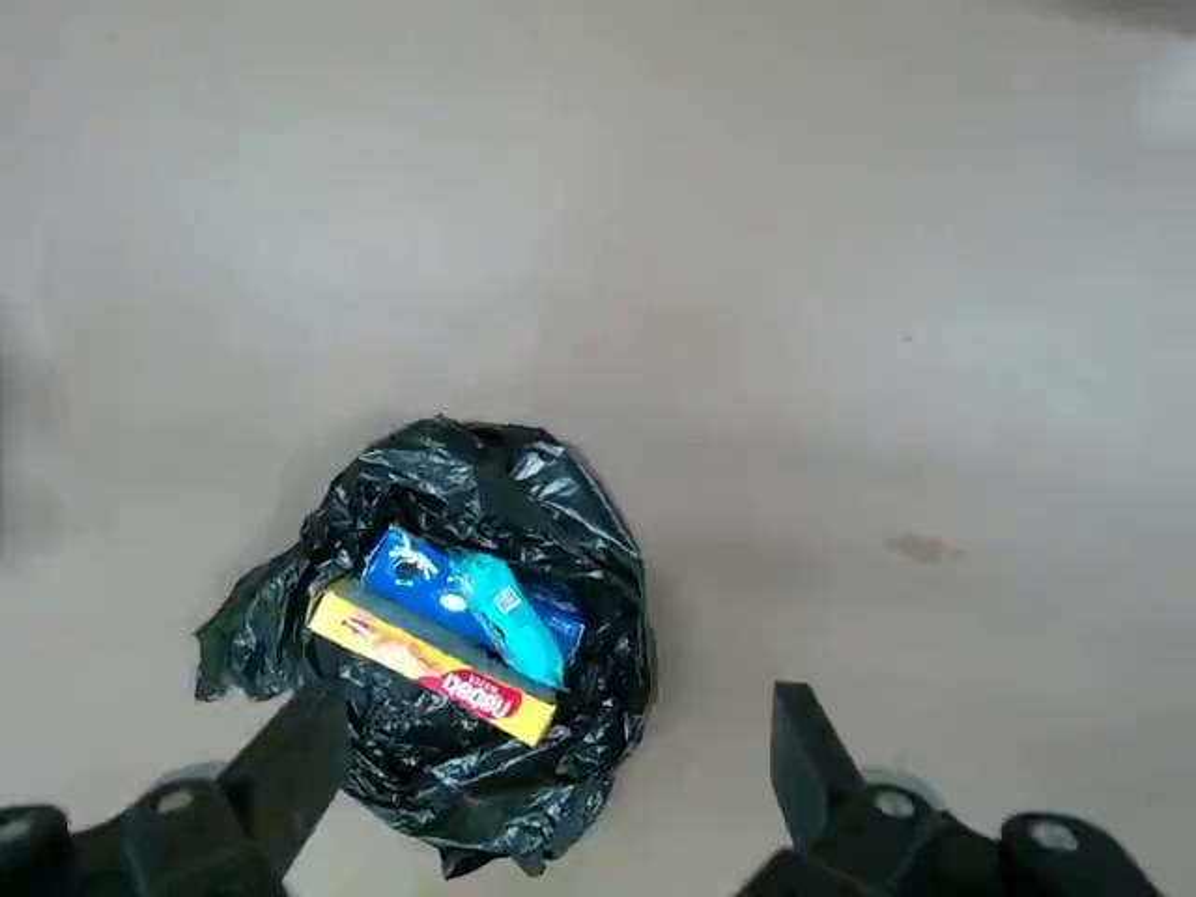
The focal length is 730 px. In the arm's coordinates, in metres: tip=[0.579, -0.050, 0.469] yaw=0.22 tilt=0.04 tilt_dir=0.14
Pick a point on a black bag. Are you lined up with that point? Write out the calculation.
Black bag: pixel (505, 490)
Spot straight below the gripper: (578, 446)
Error right in the image ≈ -0.054 m
Error up in the image ≈ -0.024 m
Image right, in the arm's axes = (cos(yaw), sin(yaw)) = (cos(0.22), sin(0.22)) = (0.976, 0.218)
Image up, in the arm's axes = (-sin(yaw), cos(yaw)) = (-0.218, 0.976)
Move = error right × image right + error up × image up = -0.054 × (0.976, 0.218) + (-0.024) × (-0.218, 0.976) = (-0.047, -0.035) m
Target = tip + move = (0.579, -0.050) + (-0.047, -0.035) = (0.532, -0.085) m
Length of the move = √((-0.047)² + (-0.035)²) = 0.059 m
Lined up (within 0.02 m)? 0.059 ≥ 0.02, so no
